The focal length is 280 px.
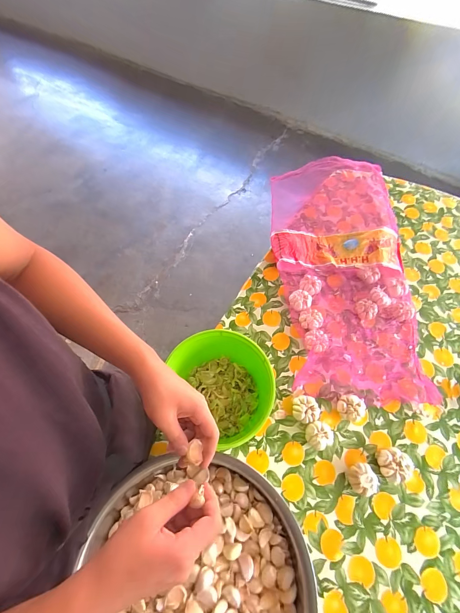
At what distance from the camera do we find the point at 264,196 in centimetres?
189.2

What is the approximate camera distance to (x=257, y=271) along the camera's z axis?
2.644 ft

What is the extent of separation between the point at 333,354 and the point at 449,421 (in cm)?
28.7

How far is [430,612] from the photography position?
489 mm

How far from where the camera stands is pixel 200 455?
38.8 centimetres

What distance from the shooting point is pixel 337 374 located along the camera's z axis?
26.50 inches

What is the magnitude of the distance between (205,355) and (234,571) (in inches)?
14.56

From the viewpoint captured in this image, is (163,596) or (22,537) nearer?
(22,537)

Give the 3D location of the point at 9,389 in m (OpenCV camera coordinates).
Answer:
(-0.173, 0.065, 0.217)

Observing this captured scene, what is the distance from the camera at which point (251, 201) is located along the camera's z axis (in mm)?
1883

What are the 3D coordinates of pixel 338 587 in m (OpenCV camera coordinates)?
(0.197, 0.510, 0.504)

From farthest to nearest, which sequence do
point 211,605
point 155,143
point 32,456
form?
point 155,143 → point 211,605 → point 32,456

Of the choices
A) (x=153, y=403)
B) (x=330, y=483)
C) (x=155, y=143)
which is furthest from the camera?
(x=155, y=143)

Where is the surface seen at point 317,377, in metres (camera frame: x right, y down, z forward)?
(0.208, 0.169, 0.661)

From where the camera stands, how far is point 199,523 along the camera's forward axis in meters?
0.31

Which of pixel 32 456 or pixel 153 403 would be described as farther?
pixel 153 403

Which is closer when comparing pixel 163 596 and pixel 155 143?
pixel 163 596

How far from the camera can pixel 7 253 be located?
320mm

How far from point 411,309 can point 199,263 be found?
3.929ft

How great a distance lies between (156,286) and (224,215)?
65.8cm

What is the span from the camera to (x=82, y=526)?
0.40m

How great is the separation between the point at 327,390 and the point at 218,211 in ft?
4.76

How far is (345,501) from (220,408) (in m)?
0.31
